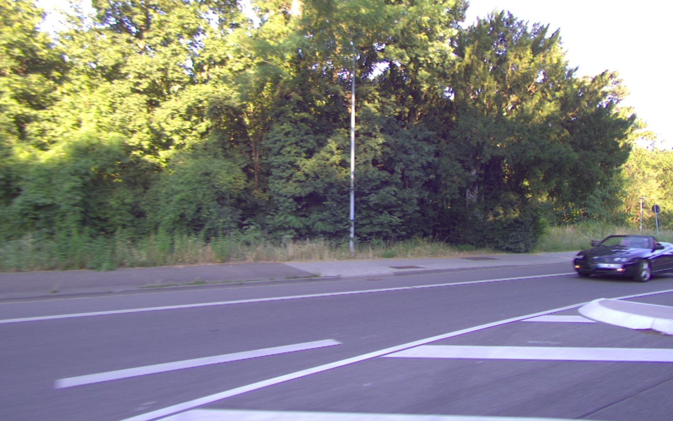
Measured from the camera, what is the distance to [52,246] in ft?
35.4

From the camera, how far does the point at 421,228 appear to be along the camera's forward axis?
69.9ft

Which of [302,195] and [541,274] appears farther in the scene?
[302,195]

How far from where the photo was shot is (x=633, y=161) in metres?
55.4

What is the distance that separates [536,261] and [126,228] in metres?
15.7

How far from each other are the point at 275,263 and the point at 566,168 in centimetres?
1411

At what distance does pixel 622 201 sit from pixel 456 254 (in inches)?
1742

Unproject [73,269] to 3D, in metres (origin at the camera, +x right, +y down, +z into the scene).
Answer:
(-7.07, 1.52, 10.83)

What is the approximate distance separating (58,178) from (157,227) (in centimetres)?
336

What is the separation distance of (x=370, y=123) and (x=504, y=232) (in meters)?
8.91

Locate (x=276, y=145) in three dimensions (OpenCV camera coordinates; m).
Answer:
(-2.44, -2.52, 16.69)

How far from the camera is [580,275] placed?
12.7 m

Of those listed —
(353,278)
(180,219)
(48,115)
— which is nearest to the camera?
(353,278)

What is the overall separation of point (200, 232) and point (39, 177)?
513cm

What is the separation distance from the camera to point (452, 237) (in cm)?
2496

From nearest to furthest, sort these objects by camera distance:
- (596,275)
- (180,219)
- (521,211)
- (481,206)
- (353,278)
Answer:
(353,278), (596,275), (180,219), (521,211), (481,206)

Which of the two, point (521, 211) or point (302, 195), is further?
point (521, 211)

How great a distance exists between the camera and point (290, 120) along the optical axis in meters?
17.5

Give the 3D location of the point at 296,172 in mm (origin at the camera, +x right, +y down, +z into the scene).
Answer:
(-1641, -1520, 17078)

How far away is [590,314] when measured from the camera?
22.6 ft

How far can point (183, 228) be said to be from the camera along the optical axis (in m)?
13.8

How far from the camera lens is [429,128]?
20.2m

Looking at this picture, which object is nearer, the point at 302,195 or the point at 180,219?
the point at 180,219
